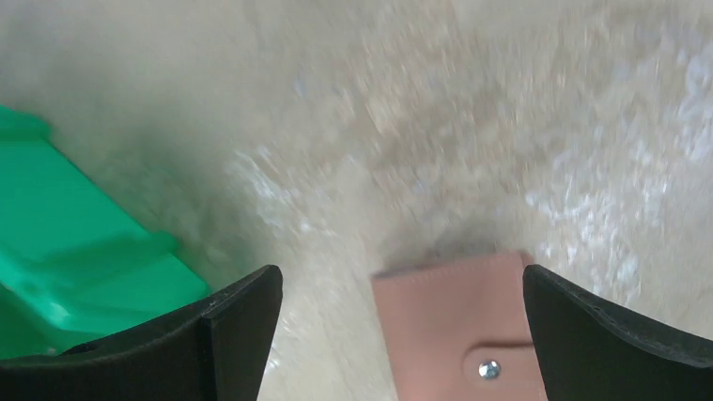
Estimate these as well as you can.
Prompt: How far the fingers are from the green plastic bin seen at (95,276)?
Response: approximately 12.7 centimetres

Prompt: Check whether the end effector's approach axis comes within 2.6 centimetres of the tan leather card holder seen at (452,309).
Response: nope

